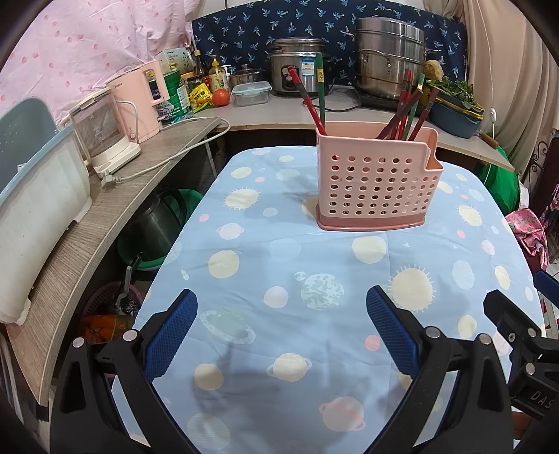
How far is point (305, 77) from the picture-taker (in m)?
0.674

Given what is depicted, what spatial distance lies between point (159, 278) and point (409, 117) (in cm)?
42.9

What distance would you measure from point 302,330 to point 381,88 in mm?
785

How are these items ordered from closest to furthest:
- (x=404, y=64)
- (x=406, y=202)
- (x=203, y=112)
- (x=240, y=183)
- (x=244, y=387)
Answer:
(x=244, y=387)
(x=406, y=202)
(x=240, y=183)
(x=404, y=64)
(x=203, y=112)

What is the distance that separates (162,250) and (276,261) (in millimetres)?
433

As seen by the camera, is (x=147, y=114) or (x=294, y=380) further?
(x=147, y=114)

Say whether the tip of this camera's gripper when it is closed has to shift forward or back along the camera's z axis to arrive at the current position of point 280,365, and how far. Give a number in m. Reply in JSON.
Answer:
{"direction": "forward", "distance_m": 0.062}

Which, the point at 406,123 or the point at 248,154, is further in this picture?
the point at 248,154

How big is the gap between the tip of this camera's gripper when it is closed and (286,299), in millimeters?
129

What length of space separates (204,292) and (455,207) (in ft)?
1.534

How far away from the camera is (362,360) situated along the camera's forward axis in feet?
0.608

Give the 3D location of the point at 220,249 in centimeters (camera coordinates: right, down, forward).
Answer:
(-8.8, 3.5, 30.9)

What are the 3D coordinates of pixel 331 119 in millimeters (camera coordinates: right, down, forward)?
(149, -306, 552)

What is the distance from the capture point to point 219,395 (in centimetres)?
16.9

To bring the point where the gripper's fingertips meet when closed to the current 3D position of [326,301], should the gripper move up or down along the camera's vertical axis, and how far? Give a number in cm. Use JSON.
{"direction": "down", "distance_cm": 5.5}

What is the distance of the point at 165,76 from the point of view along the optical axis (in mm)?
529

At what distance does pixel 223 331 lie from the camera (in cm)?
22.4

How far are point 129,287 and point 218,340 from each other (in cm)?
42.2

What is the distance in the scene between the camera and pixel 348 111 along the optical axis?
0.606m

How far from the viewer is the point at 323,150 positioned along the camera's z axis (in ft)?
0.767

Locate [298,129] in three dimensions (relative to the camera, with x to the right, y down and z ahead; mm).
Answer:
(51, -270, 552)

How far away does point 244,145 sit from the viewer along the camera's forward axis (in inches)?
27.96

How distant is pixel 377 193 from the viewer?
0.262 metres

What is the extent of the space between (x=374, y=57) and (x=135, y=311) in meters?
1.080

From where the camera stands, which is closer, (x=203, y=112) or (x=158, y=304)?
(x=158, y=304)

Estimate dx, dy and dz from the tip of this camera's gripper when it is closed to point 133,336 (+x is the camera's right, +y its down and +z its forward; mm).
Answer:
(-55, 7, -71)

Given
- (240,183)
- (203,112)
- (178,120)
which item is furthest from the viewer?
(203,112)
